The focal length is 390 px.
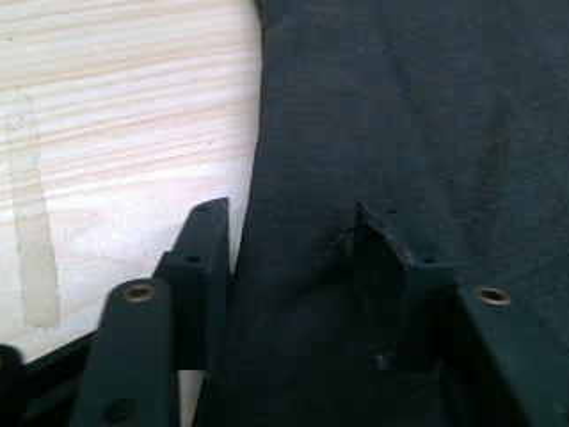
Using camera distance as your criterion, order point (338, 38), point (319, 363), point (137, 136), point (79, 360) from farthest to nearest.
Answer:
point (338, 38)
point (137, 136)
point (319, 363)
point (79, 360)

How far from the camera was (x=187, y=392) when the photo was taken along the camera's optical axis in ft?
0.264

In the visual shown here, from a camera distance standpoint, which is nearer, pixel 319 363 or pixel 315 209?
pixel 319 363

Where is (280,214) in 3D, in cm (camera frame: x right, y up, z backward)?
(-0.1, 0.0, -10.7)

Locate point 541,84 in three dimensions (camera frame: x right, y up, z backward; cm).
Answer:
(9.7, 4.9, -15.2)

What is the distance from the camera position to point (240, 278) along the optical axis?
0.091 m

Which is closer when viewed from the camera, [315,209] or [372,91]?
[315,209]

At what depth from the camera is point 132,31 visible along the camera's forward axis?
15.2cm

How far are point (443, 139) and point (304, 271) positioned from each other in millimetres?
76

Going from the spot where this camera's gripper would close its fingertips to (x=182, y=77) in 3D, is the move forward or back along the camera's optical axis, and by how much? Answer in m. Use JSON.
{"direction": "forward", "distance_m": 0.029}

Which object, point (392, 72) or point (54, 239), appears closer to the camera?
point (54, 239)

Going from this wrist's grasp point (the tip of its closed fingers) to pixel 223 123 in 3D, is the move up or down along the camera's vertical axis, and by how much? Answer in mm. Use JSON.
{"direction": "up", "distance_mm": 39}

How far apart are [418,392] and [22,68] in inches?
6.51

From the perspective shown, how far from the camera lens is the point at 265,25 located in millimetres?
149

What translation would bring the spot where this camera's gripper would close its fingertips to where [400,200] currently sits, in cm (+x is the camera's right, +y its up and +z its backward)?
(3.3, 1.2, -0.7)

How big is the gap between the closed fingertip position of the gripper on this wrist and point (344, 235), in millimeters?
19

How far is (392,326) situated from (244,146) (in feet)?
0.255

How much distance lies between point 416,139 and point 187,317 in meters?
0.100

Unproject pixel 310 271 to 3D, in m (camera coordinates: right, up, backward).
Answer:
(0.006, -0.014, -0.094)

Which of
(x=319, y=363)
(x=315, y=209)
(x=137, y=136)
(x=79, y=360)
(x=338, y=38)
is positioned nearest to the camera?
(x=79, y=360)

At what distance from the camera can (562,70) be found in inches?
6.17

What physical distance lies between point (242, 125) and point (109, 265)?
6.4 centimetres

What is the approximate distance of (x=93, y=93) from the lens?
0.442 feet

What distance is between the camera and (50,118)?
128mm

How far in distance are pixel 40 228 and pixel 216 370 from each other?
0.070 m

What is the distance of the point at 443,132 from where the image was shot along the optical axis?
13.7cm

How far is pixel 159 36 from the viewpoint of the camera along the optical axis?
0.497 feet
